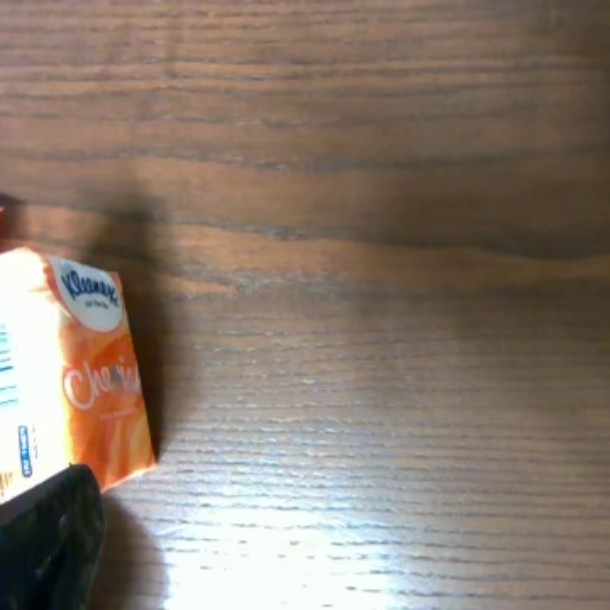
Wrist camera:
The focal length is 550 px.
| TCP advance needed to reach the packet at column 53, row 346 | 2.5 in |
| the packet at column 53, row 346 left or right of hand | left |
